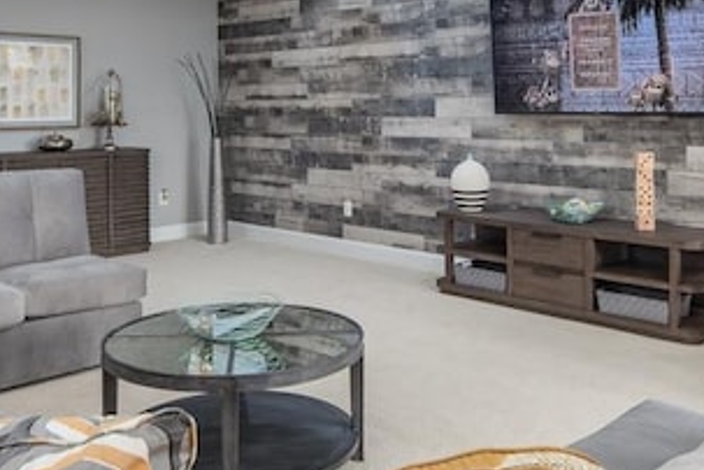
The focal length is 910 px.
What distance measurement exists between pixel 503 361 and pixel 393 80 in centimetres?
309

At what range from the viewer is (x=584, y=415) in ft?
11.6

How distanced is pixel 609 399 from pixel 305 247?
419 centimetres

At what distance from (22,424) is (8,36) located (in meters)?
6.37

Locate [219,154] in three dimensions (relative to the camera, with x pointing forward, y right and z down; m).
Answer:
(7.94, -1.16, -0.70)

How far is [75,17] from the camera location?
23.9ft

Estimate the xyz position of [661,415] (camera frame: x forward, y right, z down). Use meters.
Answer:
(2.16, 0.73, 0.42)

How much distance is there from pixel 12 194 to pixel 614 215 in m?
3.45

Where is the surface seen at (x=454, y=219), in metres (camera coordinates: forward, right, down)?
(5.87, 0.65, -0.10)

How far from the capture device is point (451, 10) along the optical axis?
6.34 m

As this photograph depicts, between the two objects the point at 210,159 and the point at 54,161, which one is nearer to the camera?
the point at 54,161

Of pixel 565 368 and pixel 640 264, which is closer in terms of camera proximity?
pixel 565 368

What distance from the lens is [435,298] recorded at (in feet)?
18.7

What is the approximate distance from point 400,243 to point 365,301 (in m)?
1.39

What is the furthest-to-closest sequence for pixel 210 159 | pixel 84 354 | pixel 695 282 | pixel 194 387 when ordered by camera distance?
pixel 210 159, pixel 695 282, pixel 84 354, pixel 194 387

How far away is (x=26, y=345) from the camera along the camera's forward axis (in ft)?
12.3

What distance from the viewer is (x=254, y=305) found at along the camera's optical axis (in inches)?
123

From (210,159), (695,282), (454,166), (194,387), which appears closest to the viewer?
(194,387)

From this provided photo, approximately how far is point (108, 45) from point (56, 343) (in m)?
4.27

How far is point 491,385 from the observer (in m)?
3.94

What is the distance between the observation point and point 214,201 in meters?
7.90

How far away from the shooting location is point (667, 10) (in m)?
5.11

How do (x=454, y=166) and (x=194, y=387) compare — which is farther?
(x=454, y=166)
